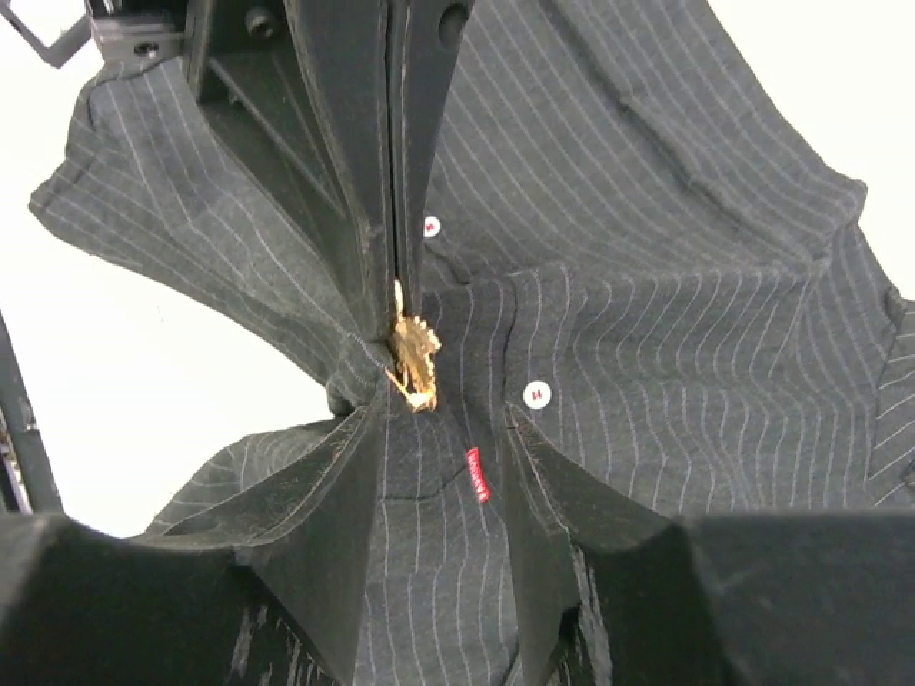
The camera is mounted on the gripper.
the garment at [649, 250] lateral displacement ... right 115 mm
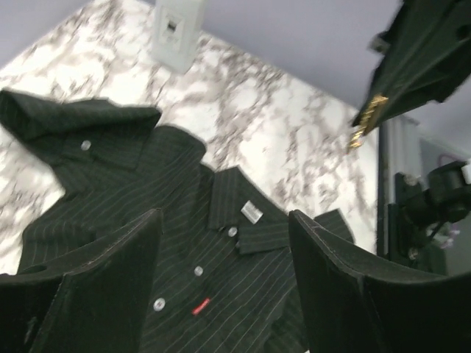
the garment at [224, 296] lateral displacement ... left 9 mm
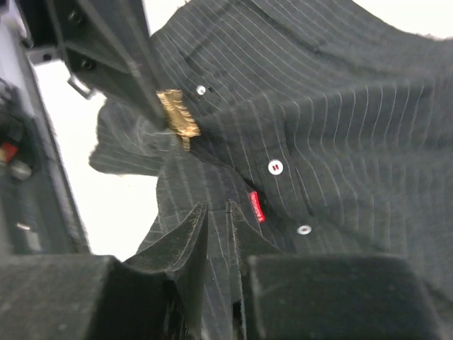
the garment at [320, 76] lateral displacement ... right 117 mm
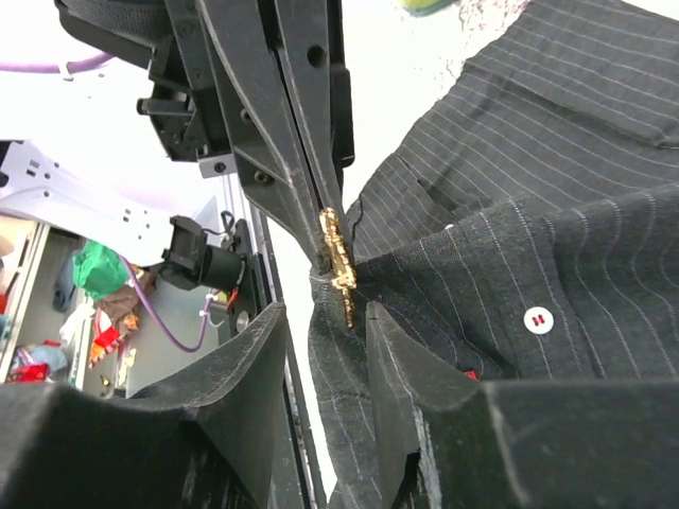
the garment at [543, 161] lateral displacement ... right 167 mm
